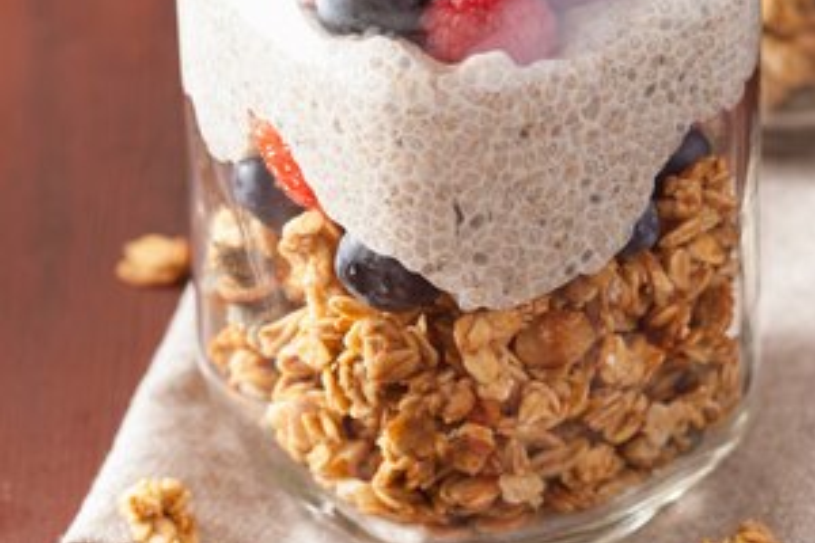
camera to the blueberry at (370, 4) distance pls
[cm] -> 57.3 centimetres
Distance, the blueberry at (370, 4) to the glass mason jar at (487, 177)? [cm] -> 2.9 centimetres
